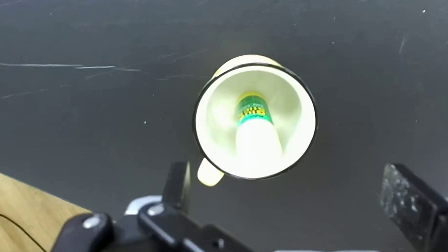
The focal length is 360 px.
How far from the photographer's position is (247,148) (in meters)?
0.267

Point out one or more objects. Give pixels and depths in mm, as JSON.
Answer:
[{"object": "bench", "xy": [77, 104], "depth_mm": 366}, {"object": "cup", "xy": [218, 125], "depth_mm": 297}, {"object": "glue stick", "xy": [258, 127], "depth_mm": 264}]

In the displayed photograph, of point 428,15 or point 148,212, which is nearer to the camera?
point 148,212

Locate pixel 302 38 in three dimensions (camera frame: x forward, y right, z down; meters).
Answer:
(0.340, 0.073, -0.082)

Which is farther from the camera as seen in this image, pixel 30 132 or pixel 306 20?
pixel 30 132

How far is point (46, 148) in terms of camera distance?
38.4 cm

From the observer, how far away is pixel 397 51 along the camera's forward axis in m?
0.341

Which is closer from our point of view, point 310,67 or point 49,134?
point 310,67

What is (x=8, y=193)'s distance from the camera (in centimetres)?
125.1

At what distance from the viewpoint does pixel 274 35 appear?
33.9 centimetres

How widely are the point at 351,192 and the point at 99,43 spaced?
0.990 feet

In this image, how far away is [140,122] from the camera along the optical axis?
37.0 centimetres

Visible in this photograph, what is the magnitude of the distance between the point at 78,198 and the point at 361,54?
0.336 m

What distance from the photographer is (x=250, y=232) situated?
16.17 inches

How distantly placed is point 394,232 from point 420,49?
203mm

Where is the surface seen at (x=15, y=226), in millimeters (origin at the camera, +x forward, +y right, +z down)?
(1297, -761, 371)

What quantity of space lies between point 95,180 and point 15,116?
10.5 centimetres

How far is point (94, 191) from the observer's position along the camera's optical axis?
399 mm
